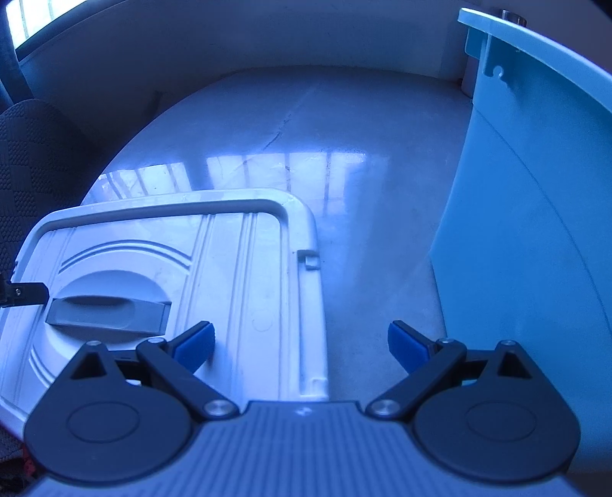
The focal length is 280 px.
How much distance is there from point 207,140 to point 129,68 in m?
0.447

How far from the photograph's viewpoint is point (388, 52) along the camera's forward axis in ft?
1.597

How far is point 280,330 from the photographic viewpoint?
15.7 cm

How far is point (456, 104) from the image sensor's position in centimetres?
42.9

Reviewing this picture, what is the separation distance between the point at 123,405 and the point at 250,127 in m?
0.359

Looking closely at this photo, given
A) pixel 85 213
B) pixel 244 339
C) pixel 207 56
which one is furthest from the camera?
pixel 207 56

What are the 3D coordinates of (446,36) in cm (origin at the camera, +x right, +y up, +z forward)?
(31.5, 48.7, 42.8)

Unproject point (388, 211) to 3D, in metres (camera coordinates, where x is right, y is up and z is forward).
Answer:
(0.079, 0.042, 0.258)

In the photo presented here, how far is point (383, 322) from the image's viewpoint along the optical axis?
0.648 feet

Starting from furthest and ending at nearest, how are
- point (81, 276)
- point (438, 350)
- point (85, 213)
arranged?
point (85, 213) → point (81, 276) → point (438, 350)

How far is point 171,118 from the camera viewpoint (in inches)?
14.95

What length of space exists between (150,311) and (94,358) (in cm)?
9.3

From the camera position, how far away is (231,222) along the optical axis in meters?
0.224

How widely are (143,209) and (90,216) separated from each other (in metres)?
0.070

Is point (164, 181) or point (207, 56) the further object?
point (207, 56)

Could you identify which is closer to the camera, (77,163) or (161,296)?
(161,296)

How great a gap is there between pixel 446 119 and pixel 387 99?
0.106 meters

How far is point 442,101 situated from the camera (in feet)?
1.407

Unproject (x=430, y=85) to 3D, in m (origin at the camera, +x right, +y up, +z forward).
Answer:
(0.266, 0.358, 0.479)

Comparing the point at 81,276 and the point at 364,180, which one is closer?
the point at 81,276

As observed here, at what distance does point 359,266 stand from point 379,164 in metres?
0.139

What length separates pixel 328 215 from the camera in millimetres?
253

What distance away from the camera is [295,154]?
0.303 m
